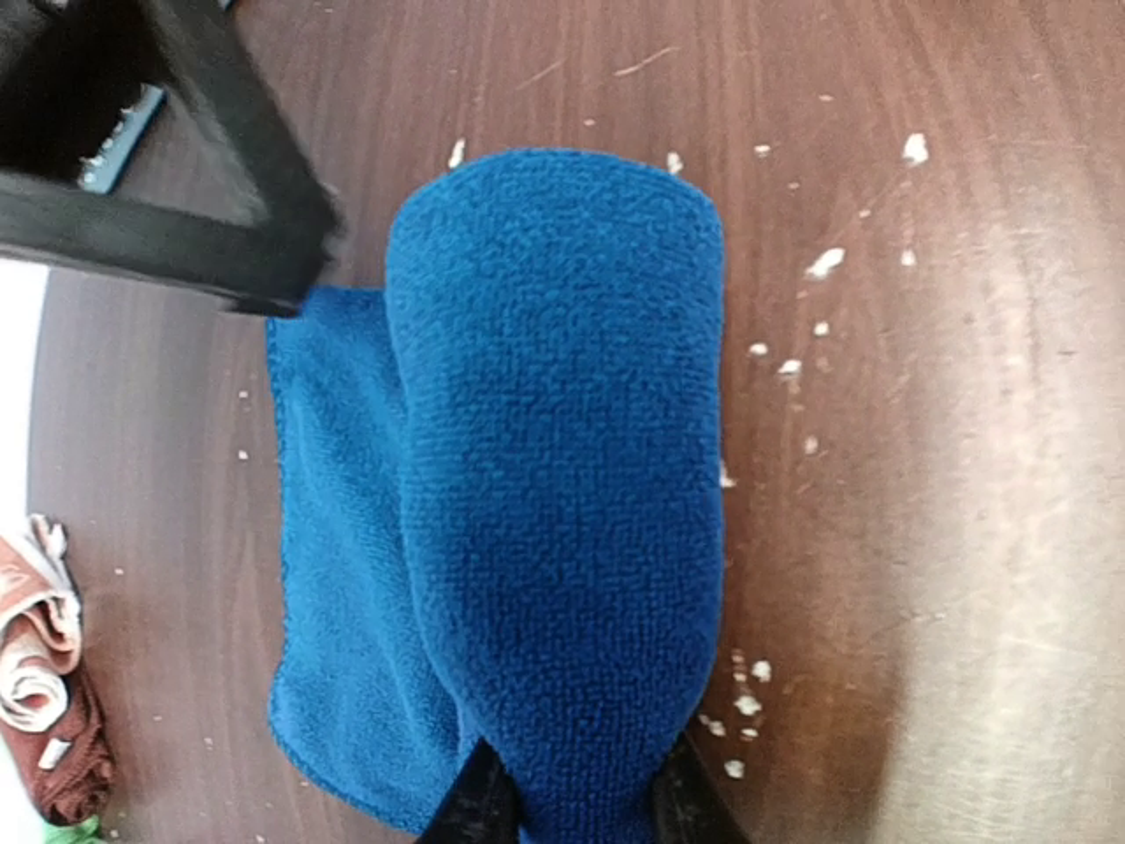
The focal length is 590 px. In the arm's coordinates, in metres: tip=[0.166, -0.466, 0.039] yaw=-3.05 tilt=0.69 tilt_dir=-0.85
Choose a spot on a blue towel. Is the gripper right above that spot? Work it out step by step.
Blue towel: at (498, 422)
Spot straight below the gripper: (641, 702)
Gap right in the image ≈ 0.001 m
Gap up in the image ≈ 0.052 m
Image right, in the arm's axes = (cos(yaw), sin(yaw)) = (cos(-3.05), sin(-3.05)) = (-0.996, -0.091)
Image up, in the arm's axes = (-sin(yaw), cos(yaw)) = (0.091, -0.996)
Move = gap right × image right + gap up × image up = 0.001 × (-0.996, -0.091) + 0.052 × (0.091, -0.996) = (0.004, -0.052) m
Goal = tip + move = (0.166, -0.466) + (0.004, -0.052) = (0.170, -0.518) m
Distance to move = √(0.004² + (-0.052)²) = 0.052 m
Lined up (within 0.02 m)? 0.052 ≥ 0.02, so no
